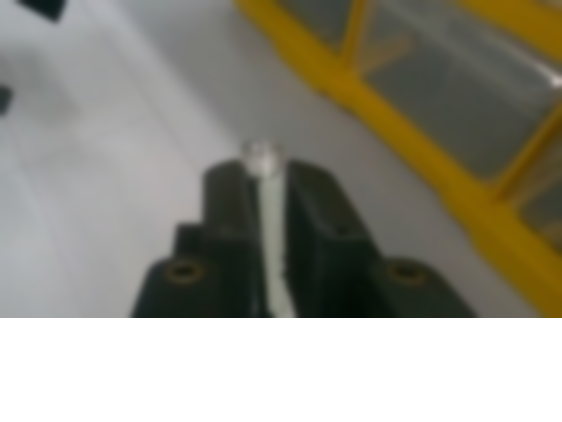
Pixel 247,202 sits 8.6 cm from the camera.
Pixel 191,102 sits 31.7 cm from the camera.
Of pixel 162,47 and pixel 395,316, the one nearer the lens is pixel 395,316.
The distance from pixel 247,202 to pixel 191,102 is 24.2 cm.
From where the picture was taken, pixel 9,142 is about 28.2 cm away.
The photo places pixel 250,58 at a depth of 35.0 cm.
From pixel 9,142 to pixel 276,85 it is 18.5 cm.
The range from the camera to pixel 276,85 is 33.3 cm.
